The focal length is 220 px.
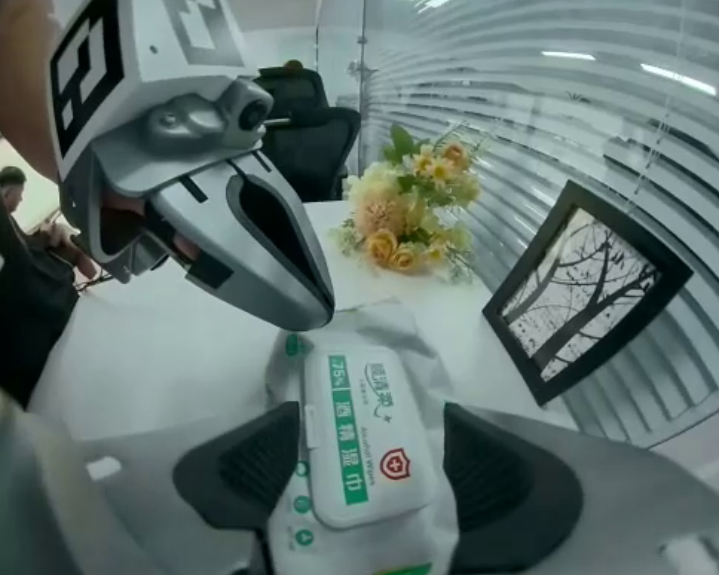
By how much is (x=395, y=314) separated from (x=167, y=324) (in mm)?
233

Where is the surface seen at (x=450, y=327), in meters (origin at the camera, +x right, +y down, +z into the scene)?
(0.092, 0.041, 0.215)

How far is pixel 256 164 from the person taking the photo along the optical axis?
5.30 inches

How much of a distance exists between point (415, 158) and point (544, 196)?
153 millimetres

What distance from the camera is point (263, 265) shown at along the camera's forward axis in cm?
11.5

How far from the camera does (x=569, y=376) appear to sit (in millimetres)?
128

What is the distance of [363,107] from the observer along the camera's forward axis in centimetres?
77.2

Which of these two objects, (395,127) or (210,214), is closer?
(210,214)

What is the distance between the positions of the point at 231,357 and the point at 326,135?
2.427 feet

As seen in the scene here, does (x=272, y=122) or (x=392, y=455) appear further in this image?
(x=272, y=122)

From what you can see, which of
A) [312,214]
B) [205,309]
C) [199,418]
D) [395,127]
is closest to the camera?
[199,418]

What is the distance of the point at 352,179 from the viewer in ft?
0.960

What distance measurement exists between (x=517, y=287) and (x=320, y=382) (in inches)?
7.59

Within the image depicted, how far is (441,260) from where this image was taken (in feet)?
0.853

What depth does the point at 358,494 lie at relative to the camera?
0.269 ft

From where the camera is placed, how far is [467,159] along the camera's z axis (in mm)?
231

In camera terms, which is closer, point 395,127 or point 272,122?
point 395,127

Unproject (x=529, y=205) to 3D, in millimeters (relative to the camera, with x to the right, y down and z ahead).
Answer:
(200, -98, 219)

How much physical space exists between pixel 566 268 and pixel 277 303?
0.213 meters

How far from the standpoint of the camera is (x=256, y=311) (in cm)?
12.3

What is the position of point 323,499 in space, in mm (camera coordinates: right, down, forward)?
(-18, 96, 78)

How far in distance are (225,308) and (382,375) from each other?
0.184m

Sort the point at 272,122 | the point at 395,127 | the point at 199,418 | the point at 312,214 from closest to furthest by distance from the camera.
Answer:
1. the point at 199,418
2. the point at 395,127
3. the point at 312,214
4. the point at 272,122
